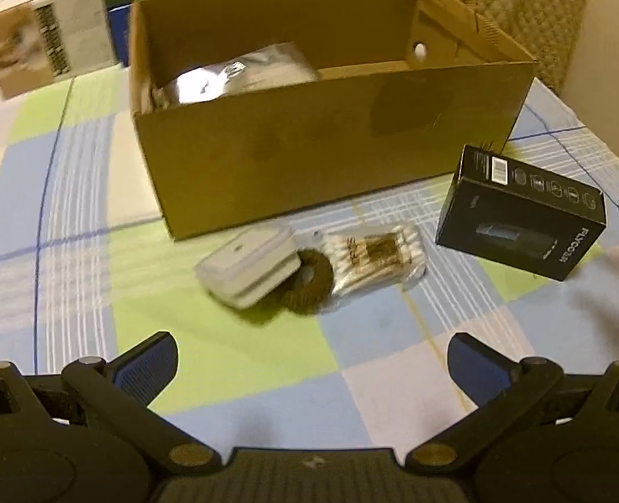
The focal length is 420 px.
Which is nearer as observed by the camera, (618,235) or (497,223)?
(497,223)

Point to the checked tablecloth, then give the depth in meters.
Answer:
(64, 228), 0.333 meters

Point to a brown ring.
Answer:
(311, 281)

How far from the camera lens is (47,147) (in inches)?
15.44

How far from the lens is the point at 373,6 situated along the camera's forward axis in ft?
1.40

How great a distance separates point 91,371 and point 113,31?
0.51m

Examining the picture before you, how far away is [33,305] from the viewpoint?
0.944 feet

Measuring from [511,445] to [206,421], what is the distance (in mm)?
230

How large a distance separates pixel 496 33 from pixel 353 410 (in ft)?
1.18

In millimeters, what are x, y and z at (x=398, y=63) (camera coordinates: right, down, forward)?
(120, -253, 510)

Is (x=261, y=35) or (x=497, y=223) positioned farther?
(x=261, y=35)

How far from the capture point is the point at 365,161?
1.091ft

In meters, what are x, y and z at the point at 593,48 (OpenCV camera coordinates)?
(0.728, -0.513, 0.785)

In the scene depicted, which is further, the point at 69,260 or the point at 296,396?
the point at 69,260

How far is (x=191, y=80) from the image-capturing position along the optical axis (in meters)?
0.38

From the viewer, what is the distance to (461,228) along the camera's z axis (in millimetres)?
316

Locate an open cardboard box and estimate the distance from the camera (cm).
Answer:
(325, 143), 30.0 cm

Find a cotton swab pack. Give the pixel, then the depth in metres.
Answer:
(374, 255), 0.309 metres

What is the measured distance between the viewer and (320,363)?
0.915 feet

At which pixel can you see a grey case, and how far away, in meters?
[249, 266], 0.259 meters

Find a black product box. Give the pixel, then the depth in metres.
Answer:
[519,216], 0.286 metres

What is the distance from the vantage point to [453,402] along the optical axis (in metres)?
0.26

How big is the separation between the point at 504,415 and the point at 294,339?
0.23m
